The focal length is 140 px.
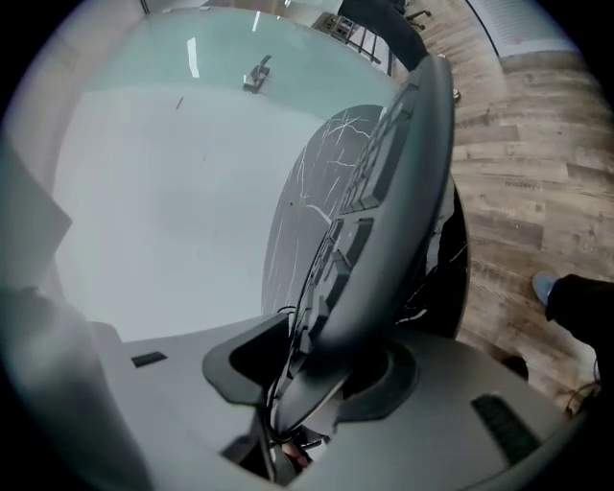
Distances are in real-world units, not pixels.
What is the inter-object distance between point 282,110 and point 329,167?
0.681 m

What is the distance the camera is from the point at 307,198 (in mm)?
341

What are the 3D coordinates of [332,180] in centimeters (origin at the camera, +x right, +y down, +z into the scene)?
(3.9, -11.0, 24.3)

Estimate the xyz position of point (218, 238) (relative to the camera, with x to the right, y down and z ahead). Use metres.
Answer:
(-0.479, -0.026, 0.680)

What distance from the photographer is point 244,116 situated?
56.5 centimetres

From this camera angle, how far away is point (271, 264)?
0.574 m

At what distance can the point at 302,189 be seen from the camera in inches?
15.27

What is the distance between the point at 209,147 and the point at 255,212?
416mm

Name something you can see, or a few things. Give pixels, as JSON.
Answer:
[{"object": "tilted keyboard", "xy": [393, 182]}]

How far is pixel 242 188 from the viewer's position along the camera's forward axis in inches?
26.17

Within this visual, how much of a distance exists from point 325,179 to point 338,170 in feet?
0.139

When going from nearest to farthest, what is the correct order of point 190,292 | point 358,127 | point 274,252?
point 358,127, point 274,252, point 190,292

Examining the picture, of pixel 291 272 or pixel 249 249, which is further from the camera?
pixel 249 249

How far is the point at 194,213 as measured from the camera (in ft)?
1.993

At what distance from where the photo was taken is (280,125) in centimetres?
63.3

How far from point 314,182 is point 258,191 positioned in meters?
0.484

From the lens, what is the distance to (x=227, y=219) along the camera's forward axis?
0.676m

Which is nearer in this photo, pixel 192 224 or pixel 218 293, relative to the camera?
pixel 192 224
